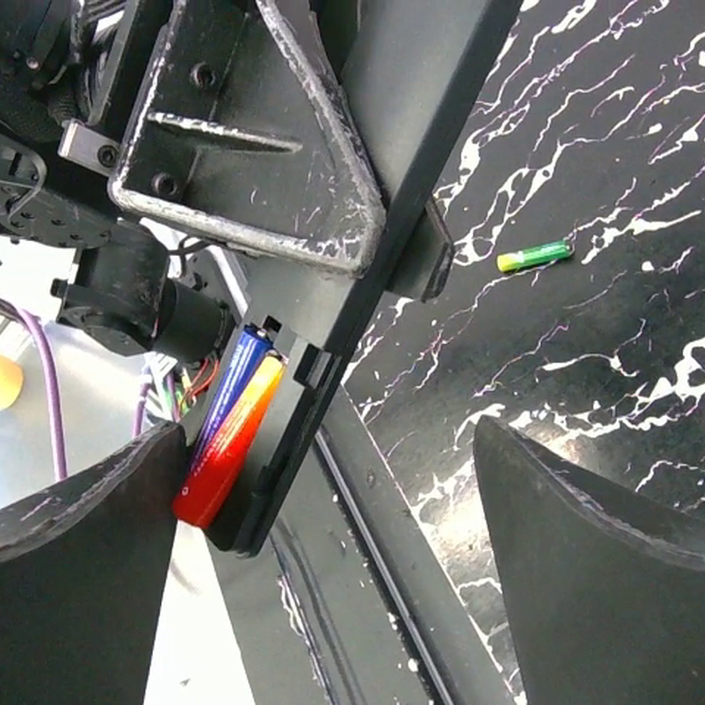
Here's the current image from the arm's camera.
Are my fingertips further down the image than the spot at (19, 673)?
no
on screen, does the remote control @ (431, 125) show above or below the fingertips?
above
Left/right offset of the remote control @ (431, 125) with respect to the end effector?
19 mm right
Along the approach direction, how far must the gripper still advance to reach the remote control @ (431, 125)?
24 mm
